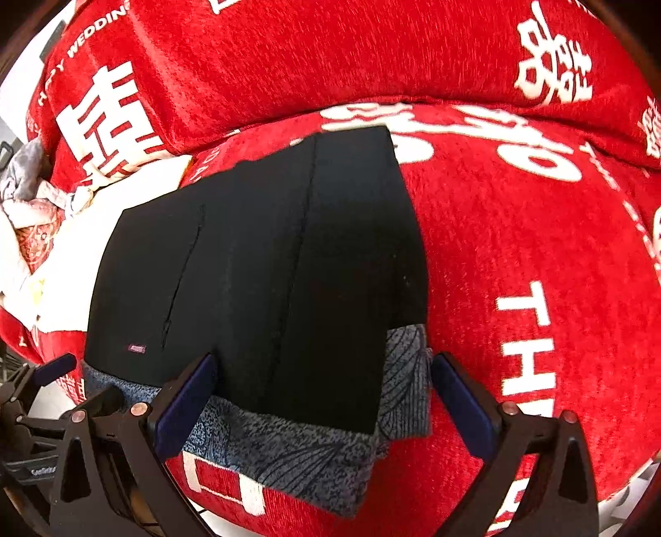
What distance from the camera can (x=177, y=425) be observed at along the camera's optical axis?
6.8 centimetres

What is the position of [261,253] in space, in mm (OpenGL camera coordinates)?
(-30, 13, -116)

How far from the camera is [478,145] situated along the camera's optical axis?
20.7 cm

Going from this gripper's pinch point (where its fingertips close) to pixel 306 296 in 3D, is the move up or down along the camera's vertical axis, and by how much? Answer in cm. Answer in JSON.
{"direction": "up", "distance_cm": 3.1}

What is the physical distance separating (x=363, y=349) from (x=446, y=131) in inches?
10.54

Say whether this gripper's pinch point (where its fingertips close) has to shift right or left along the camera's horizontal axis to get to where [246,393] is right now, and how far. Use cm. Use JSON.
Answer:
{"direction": "left", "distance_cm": 3.3}

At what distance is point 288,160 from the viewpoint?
0.135 m

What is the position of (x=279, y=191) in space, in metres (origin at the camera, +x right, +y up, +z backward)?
(-0.024, 0.048, -0.127)

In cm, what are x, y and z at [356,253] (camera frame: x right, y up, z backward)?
(1.3, 1.2, -10.6)

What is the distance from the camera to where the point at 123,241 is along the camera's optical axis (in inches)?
6.99

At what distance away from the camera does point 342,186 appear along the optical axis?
11.9 cm

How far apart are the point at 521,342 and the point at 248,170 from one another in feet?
0.655

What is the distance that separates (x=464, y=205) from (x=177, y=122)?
47.1 centimetres

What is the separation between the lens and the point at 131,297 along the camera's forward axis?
0.142m

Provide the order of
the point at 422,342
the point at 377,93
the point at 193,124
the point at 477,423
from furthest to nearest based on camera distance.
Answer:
the point at 193,124, the point at 377,93, the point at 422,342, the point at 477,423

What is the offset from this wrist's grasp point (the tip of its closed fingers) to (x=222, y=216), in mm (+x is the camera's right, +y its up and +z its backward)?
(-61, 75, -8)

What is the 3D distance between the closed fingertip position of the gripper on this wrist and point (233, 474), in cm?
11.9

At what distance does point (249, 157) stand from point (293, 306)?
0.894 ft

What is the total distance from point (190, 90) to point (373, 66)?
28.4cm

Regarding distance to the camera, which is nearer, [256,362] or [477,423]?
[477,423]

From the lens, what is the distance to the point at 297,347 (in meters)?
0.095

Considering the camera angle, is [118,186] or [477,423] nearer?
[477,423]

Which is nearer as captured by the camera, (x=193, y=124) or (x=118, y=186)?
(x=193, y=124)

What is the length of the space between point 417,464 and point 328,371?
9.1 cm

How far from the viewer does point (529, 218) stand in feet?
0.499

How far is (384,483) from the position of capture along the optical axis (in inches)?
4.37

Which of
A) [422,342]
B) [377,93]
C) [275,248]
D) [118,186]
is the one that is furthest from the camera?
[118,186]
